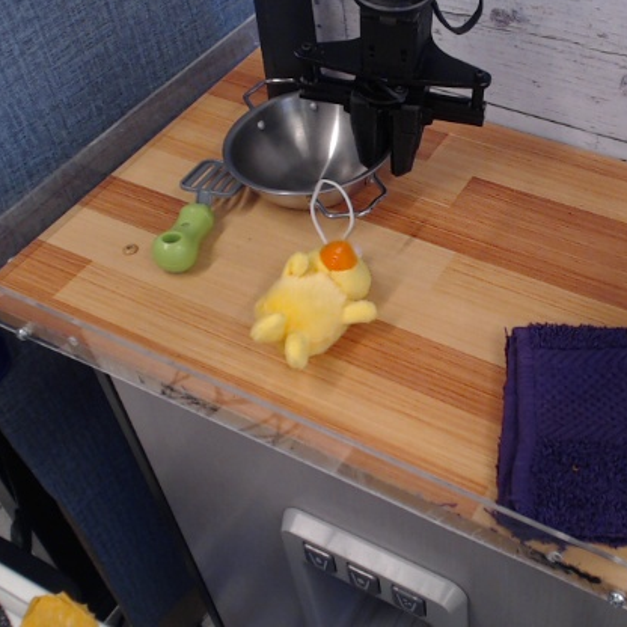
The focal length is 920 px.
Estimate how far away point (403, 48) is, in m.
0.45
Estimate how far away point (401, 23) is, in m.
0.44
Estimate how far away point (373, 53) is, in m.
0.46
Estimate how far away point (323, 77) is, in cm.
49.3
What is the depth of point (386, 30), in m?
0.45
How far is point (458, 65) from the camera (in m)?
0.48
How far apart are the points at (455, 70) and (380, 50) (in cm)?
4.2
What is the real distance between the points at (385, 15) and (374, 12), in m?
0.005
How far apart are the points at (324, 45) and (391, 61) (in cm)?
4.4
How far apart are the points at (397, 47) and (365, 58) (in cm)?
1.9
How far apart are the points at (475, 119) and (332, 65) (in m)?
0.08
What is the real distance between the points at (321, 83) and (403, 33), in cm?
6.4
